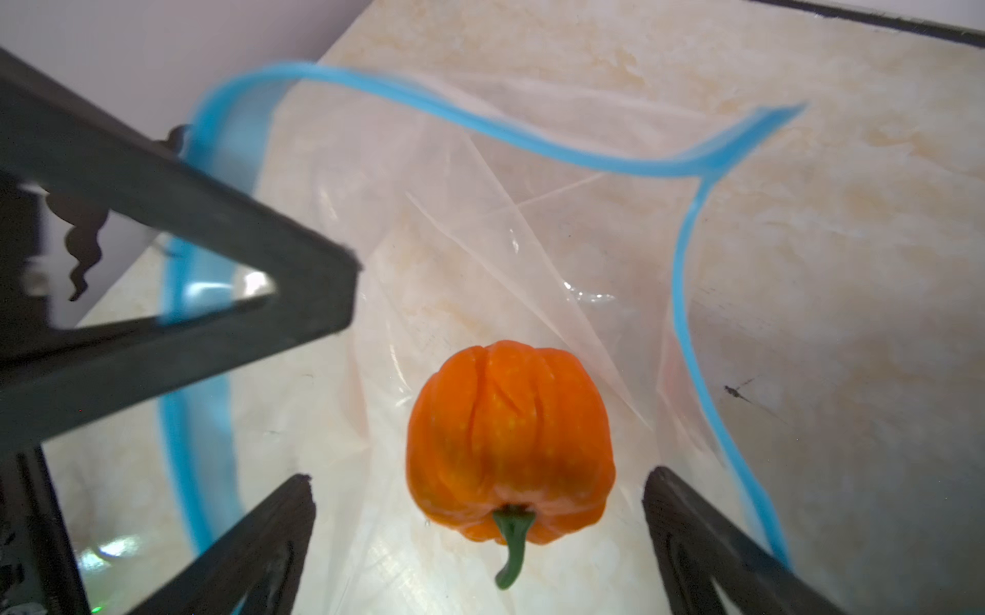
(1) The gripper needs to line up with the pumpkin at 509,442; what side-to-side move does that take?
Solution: right: 1.0 cm
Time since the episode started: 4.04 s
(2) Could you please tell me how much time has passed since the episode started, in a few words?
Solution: 4.04 seconds
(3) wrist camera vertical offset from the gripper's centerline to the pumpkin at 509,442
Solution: up: 0.4 cm
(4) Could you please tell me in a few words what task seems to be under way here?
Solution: Bagging or unbagging an item
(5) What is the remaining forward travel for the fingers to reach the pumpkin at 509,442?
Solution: 1.1 cm
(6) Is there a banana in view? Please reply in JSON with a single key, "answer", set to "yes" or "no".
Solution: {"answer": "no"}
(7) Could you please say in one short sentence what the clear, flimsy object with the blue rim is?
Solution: It is a clear plastic bag.
